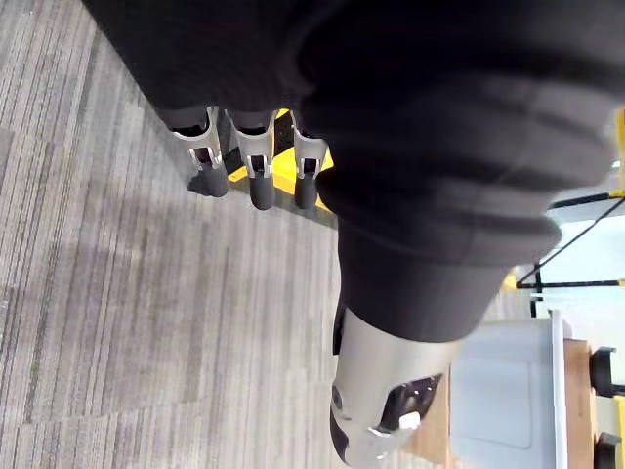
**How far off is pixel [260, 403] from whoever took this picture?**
about 73.9 centimetres

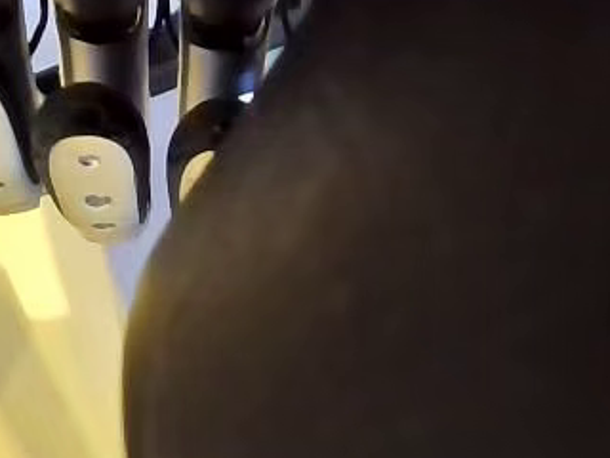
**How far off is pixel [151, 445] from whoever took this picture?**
about 6.2 centimetres

